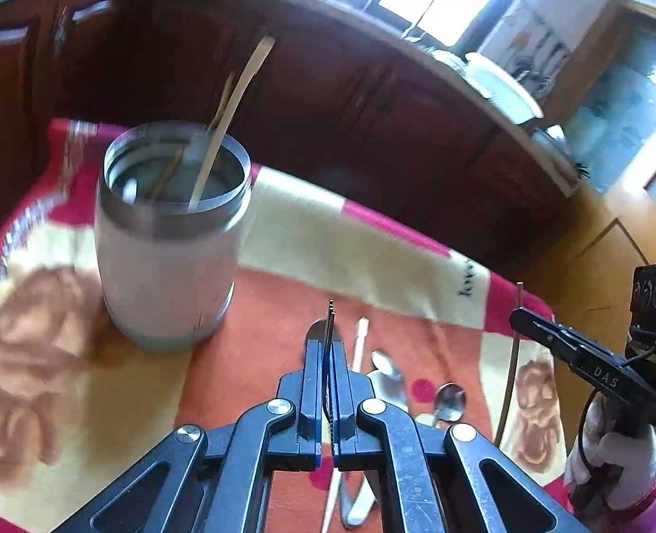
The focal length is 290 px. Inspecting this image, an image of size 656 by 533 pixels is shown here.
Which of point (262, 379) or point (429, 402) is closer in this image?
point (262, 379)

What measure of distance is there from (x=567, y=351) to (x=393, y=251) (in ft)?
0.698

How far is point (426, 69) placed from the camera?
68.3cm

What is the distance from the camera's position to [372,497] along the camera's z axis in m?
0.166

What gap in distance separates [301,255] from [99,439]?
0.236 metres

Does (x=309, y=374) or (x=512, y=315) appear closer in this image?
(x=309, y=374)

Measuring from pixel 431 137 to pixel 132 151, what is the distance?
0.920 meters

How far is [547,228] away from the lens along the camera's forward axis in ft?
3.262

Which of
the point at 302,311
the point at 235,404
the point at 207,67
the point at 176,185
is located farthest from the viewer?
the point at 207,67

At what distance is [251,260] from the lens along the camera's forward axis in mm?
263

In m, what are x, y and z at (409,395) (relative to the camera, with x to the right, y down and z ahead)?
(0.080, 0.126, 0.258)

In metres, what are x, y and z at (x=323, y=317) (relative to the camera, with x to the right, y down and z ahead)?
(-0.004, 0.047, 0.269)

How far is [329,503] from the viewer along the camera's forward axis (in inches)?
6.36

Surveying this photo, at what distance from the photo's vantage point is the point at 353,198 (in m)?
1.055

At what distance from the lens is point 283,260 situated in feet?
0.898

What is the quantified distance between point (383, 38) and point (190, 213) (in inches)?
32.56

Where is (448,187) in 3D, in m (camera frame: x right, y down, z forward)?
(0.440, -0.293, 0.973)

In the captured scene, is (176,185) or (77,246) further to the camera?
(77,246)

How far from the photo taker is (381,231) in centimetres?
31.7

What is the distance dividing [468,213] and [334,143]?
580 mm

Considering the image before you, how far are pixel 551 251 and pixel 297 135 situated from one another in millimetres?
1090

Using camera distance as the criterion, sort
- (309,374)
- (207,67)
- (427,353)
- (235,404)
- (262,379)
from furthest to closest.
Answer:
(207,67) → (427,353) → (262,379) → (235,404) → (309,374)

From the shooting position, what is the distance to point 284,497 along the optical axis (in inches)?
6.07
